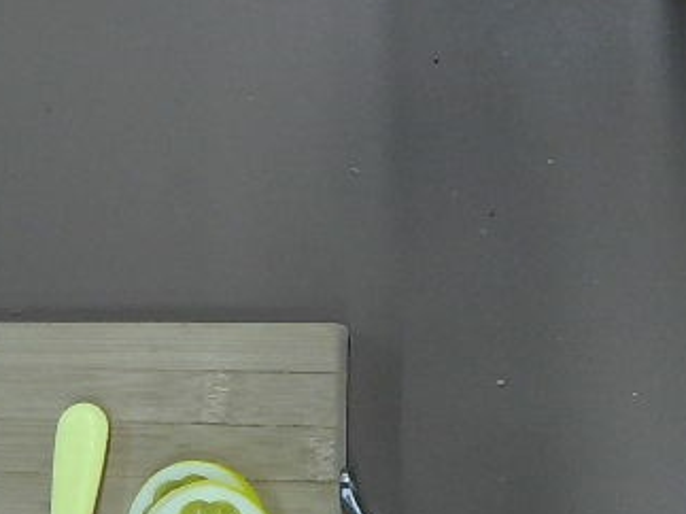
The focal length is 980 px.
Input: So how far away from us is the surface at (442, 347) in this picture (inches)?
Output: 16.5 inches
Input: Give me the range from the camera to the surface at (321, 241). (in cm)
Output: 43.6 centimeters
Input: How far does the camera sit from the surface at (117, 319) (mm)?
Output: 457 millimeters
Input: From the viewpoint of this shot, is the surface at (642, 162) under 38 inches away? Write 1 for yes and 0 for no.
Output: 1
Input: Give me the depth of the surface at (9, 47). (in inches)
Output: 19.1 inches
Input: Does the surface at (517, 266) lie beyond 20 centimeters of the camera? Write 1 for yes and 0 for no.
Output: 1
